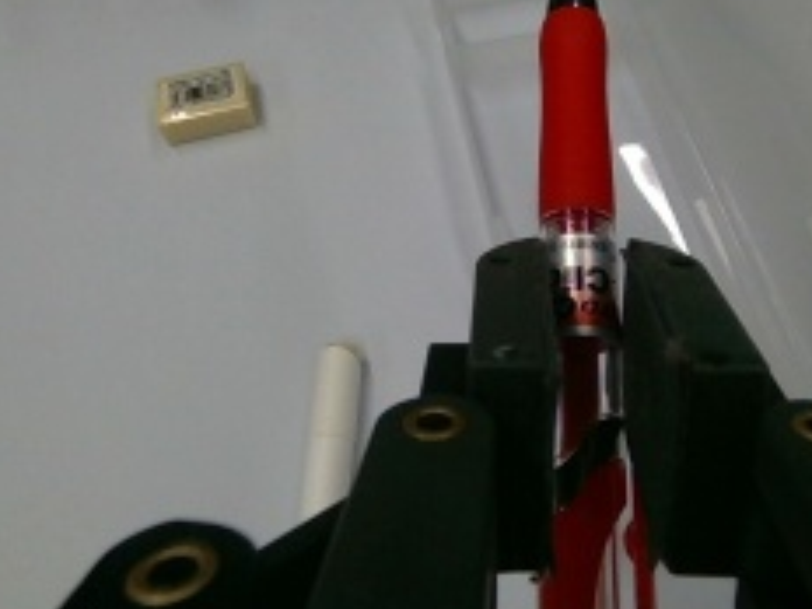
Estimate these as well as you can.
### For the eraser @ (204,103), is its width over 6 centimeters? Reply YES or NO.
NO

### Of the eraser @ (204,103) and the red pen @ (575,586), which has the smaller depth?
I'd say the red pen.

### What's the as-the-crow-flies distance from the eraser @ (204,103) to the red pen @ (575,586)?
It comes to 23.6 centimeters.

